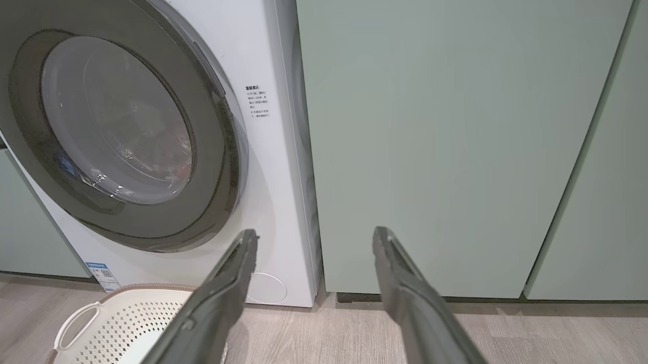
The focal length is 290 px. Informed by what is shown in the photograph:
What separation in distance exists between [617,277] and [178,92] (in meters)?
0.858

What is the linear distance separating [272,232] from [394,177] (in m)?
0.257

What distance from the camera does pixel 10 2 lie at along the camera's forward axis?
370 mm

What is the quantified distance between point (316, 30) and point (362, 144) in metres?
0.176

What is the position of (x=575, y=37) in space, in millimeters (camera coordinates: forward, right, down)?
(368, 322, -186)

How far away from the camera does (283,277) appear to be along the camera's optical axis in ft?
2.038

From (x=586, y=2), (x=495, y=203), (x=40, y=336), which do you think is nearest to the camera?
(x=586, y=2)

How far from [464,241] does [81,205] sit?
752 millimetres

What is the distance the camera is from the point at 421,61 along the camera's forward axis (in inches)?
15.53

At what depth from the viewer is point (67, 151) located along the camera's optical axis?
0.524 m

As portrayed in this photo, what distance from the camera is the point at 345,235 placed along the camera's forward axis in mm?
552

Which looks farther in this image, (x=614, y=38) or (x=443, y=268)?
(x=443, y=268)

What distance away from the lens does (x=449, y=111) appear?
423 mm

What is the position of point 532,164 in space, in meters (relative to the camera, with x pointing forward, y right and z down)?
(0.452, 0.325, -0.027)

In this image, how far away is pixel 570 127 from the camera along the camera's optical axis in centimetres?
42.1

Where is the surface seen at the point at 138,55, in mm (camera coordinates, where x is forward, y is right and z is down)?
(403, -271, -185)

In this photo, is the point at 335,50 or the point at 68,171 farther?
the point at 68,171

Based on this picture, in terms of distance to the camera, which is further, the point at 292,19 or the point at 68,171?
the point at 68,171

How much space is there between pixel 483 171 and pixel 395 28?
0.258 m

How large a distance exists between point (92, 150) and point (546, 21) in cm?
78.3

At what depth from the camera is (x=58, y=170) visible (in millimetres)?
520

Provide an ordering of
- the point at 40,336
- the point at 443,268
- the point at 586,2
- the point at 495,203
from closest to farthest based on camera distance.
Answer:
the point at 586,2 → the point at 495,203 → the point at 443,268 → the point at 40,336

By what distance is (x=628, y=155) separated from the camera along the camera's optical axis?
0.431 metres
